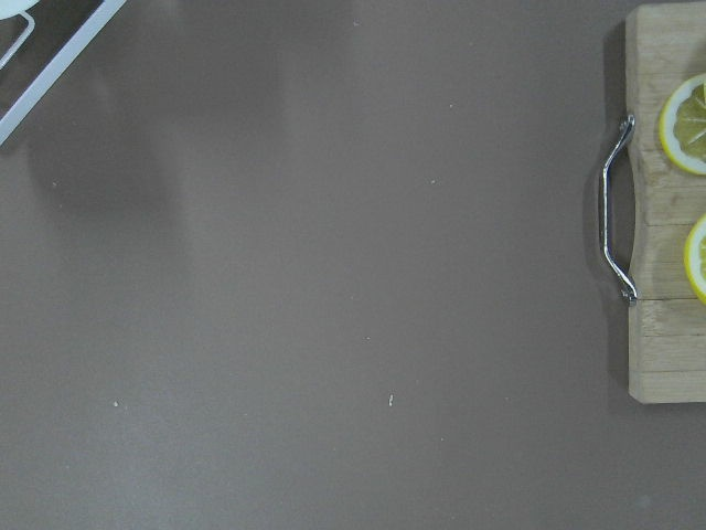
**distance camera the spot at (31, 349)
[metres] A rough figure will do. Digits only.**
0.35

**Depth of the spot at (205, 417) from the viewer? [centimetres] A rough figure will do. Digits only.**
35

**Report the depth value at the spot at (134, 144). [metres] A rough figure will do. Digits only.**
0.34

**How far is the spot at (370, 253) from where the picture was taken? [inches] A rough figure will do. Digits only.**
13

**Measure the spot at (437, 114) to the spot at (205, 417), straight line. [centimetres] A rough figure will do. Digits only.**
25

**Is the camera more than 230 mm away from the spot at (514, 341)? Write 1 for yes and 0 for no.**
1

